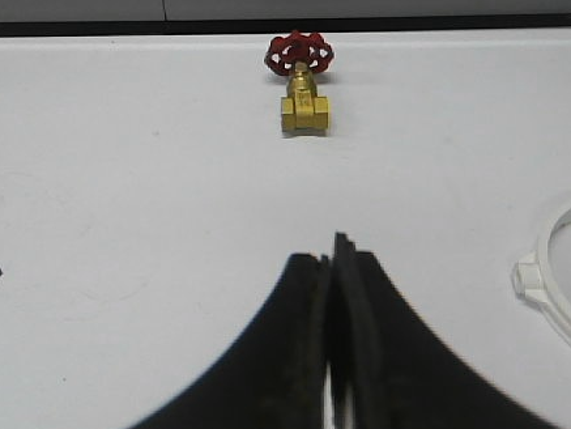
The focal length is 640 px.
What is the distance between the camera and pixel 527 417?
0.067 metres

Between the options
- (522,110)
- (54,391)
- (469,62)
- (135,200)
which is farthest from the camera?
(469,62)

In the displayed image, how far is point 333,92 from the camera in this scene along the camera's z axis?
0.495m

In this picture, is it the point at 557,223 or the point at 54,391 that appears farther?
the point at 557,223

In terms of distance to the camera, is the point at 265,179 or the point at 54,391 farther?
the point at 265,179

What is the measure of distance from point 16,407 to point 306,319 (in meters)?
0.298

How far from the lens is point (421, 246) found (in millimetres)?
405

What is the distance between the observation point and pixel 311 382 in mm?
77

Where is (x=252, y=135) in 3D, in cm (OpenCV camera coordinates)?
(-2.4, -5.8, 46.6)

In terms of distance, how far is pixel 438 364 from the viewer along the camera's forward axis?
0.259 ft

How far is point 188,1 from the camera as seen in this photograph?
52.3cm

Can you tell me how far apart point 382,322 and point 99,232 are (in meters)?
0.346

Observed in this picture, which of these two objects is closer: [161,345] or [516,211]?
[161,345]

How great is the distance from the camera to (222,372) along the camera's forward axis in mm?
79

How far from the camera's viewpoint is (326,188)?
435 mm

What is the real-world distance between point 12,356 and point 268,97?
9.66 inches

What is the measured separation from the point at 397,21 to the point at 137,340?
0.347 m

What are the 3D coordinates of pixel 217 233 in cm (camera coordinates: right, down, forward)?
(-4.3, 1.2, 41.2)

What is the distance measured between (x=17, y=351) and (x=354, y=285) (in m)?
0.308

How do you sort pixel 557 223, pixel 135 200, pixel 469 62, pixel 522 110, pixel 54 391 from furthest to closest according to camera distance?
pixel 469 62 → pixel 522 110 → pixel 135 200 → pixel 557 223 → pixel 54 391

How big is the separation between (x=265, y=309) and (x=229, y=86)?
0.416 meters

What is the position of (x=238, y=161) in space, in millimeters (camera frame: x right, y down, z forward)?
(-33, -37, 450)

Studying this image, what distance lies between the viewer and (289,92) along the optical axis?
0.468 meters
